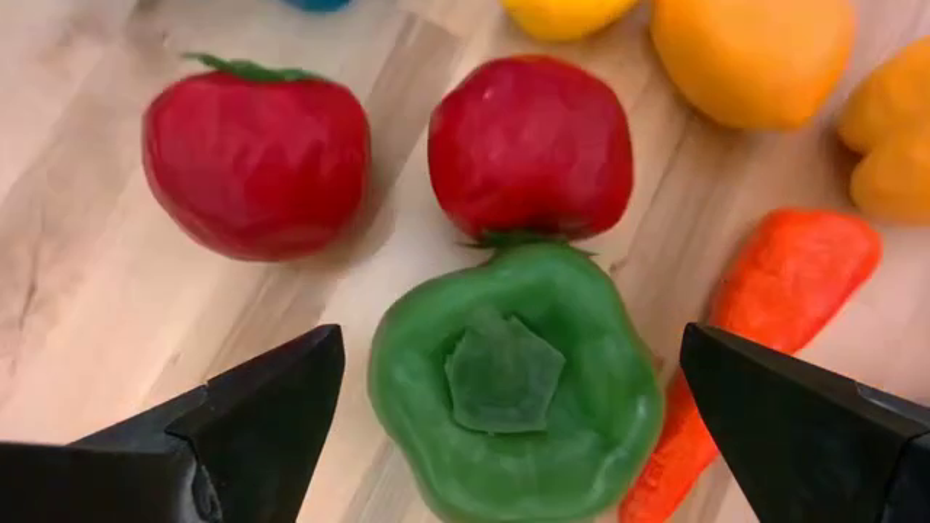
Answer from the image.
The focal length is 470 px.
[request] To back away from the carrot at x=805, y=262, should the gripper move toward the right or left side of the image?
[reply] left
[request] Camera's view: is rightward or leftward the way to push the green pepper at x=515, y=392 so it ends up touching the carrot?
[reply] rightward
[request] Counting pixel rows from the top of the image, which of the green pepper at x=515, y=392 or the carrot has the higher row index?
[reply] the green pepper
